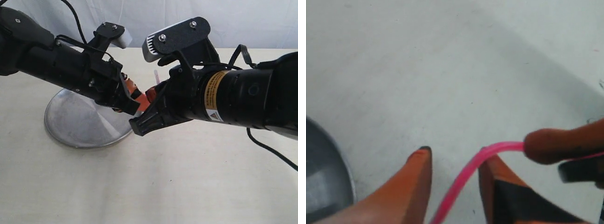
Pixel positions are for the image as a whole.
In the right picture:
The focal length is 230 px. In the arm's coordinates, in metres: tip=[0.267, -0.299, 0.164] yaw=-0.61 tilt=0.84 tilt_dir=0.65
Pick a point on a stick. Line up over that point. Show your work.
Stick: pixel (464, 182)
Going straight down, the gripper lands at: (411, 186)
Error right in the picture: about 0.060 m
Error up in the picture: about 0.005 m
Picture right, in the arm's axes = (cos(yaw), sin(yaw)) = (cos(-0.61), sin(-0.61)) = (0.820, -0.573)
Picture up, in the arm's axes = (-sin(yaw), cos(yaw)) = (0.573, 0.820)
Move = error right * picture right + error up * picture up = 0.060 * (0.820, -0.573) + 0.005 * (0.573, 0.820) = (0.052, -0.030) m
Target = tip + move = (0.267, -0.299) + (0.052, -0.030) = (0.319, -0.329) m
Length of the move = sqrt(0.052^2 + (-0.030)^2) = 0.060 m
Lined up already (within 0.02 m)? 0.060 >= 0.02, so no
